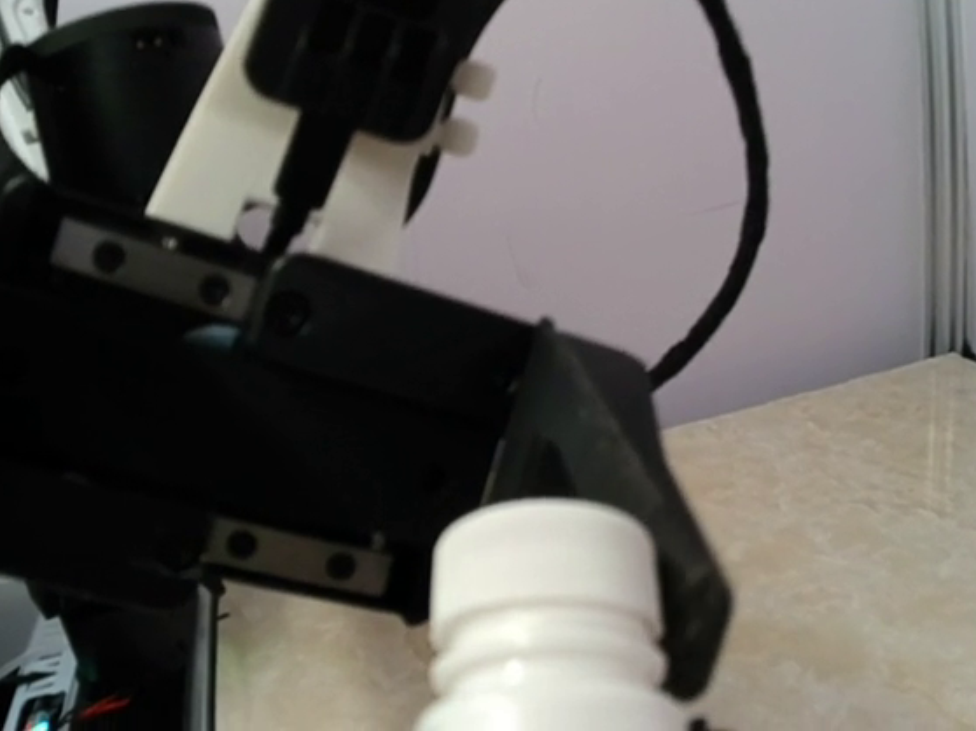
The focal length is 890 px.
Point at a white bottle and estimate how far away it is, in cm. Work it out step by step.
Location: (548, 612)
Edges: (432, 615), (660, 615)
Span in the image = 660 - 432 = 228 px
Real span: about 2.4 cm
Distance = focal length * real span / span in the image = 890 * 2.4 / 228 = 9.4 cm
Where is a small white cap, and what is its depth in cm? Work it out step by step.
Location: (523, 551)
Edges: (434, 578), (654, 564)
Span in the image = sqrt((654 - 434)^2 + (578 - 564)^2) = 220 px
Real span: about 2.4 cm
Distance = focal length * real span / span in the image = 890 * 2.4 / 220 = 9.7 cm
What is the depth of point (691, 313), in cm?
80.5
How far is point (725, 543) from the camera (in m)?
0.584
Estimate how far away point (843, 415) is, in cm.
74.7
